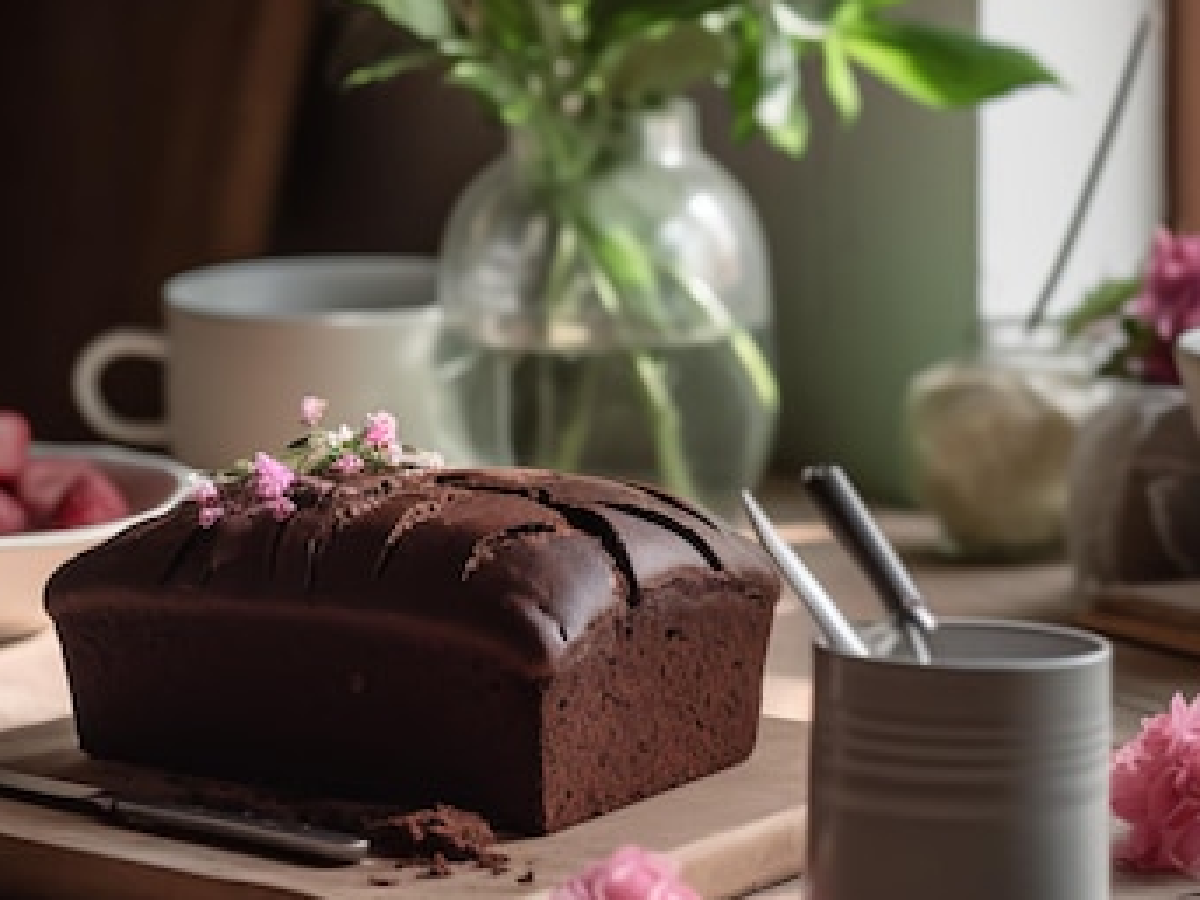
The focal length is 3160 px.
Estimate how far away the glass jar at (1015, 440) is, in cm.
165.9
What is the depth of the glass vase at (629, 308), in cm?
170.3
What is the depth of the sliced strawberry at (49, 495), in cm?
156.1
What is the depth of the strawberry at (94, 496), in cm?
153.5
